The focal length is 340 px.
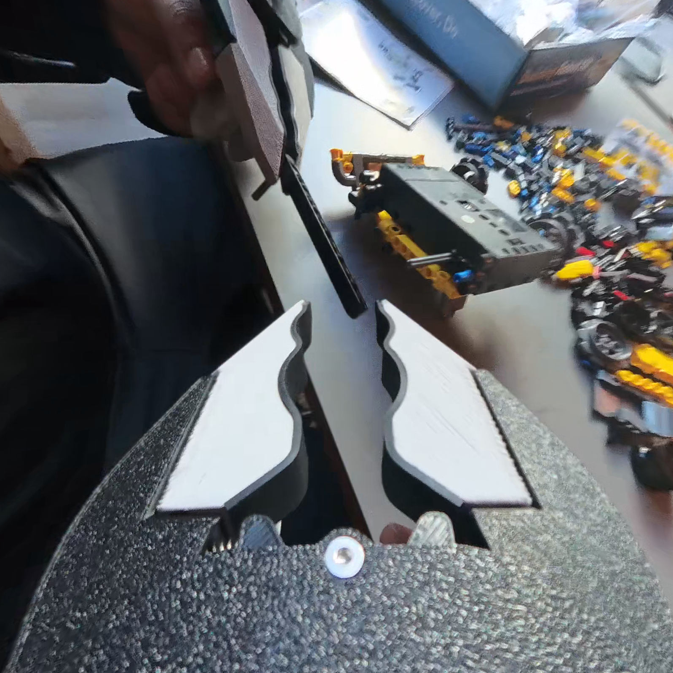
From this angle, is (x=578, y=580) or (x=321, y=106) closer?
(x=578, y=580)

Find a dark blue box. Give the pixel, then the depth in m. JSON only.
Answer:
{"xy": [446, 9], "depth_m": 0.349}

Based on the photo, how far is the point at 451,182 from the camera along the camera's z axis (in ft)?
0.728

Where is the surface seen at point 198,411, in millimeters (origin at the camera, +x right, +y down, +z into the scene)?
(-33, 18, 83)

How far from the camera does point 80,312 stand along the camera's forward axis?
234mm

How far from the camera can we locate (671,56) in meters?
0.560

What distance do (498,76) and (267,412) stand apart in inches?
16.42

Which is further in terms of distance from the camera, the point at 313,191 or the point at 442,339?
the point at 313,191

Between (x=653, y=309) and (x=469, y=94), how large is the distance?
292 millimetres

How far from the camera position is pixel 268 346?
107mm

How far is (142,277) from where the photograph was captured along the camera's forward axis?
303 mm

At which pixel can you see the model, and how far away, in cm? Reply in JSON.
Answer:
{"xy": [455, 220], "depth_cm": 18.1}

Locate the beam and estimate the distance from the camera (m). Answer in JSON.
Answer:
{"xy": [319, 233], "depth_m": 0.166}

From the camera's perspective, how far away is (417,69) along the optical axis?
1.223 feet

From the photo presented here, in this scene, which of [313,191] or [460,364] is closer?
[460,364]

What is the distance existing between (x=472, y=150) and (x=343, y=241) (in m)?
0.184

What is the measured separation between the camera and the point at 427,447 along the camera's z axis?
7.3 centimetres

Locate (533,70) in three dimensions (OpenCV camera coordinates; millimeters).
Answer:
(195, -261, 331)

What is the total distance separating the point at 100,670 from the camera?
41 millimetres

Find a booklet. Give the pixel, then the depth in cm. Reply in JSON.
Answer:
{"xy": [376, 62], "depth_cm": 35.9}

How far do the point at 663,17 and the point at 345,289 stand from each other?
2.220 m
